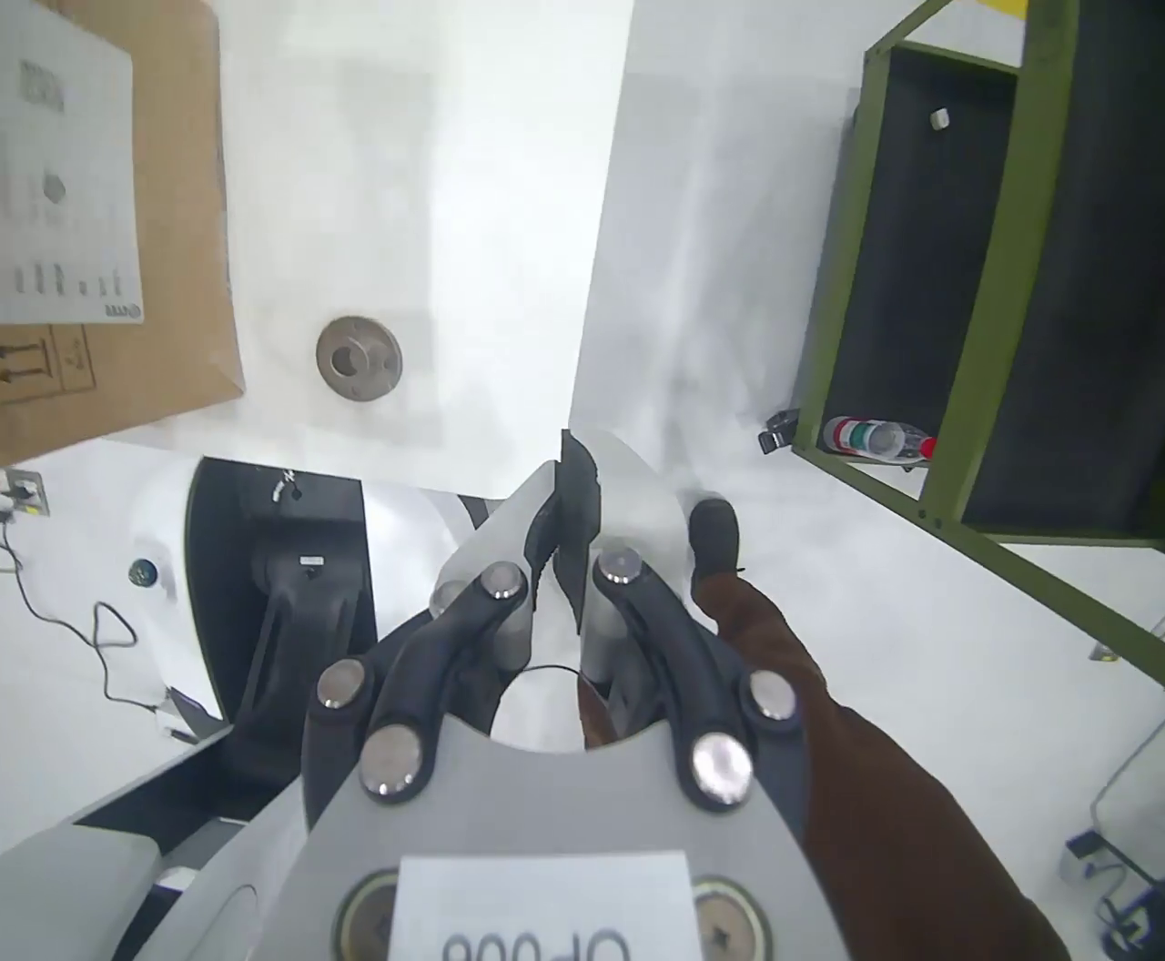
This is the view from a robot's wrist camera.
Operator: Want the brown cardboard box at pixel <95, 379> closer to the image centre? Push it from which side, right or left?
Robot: Left
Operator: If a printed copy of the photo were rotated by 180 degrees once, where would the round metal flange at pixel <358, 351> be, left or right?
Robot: Right
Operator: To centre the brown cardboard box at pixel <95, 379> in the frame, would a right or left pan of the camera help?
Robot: Left
